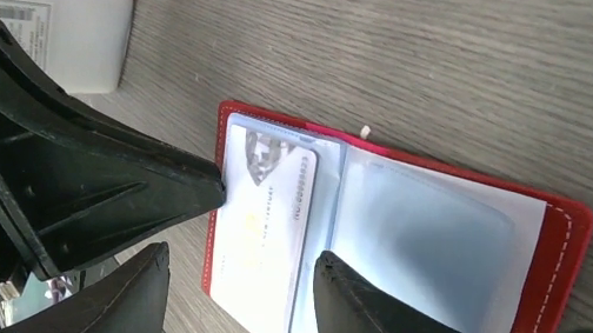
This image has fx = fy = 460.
> After a 3 cm push forward along its pointing axis, is the end effector still shy of the white credit card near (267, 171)? (yes/no)
Yes.
> Estimate the distance between the fingertips and the red cover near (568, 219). Reply in plain English.
The red cover is 9.1 cm away.
> Checking alignment with the white credit card: does the arm go left or right? Reply in plain English.
The answer is right.
